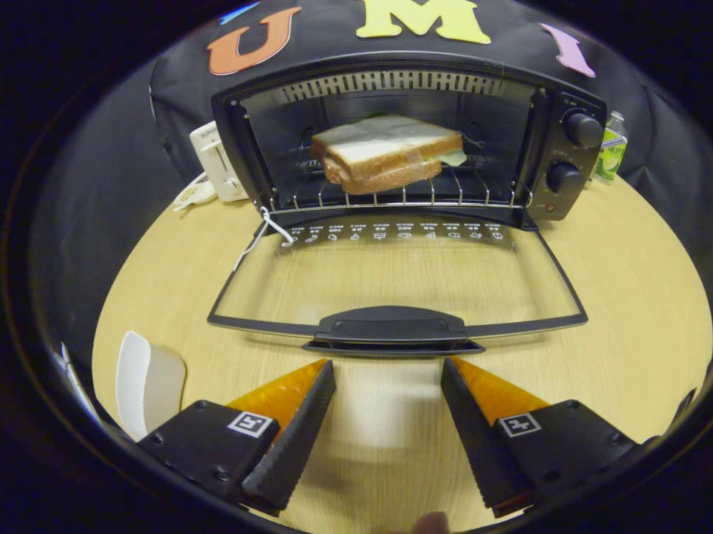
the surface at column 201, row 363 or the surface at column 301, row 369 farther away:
The surface at column 201, row 363
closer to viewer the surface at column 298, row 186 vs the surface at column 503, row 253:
The surface at column 503, row 253
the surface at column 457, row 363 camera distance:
12.3 cm
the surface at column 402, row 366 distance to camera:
14.5 cm
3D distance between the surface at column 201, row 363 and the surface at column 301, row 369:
10.8 cm
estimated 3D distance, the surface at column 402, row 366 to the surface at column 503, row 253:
14.6 cm
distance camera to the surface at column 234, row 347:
16.8 cm
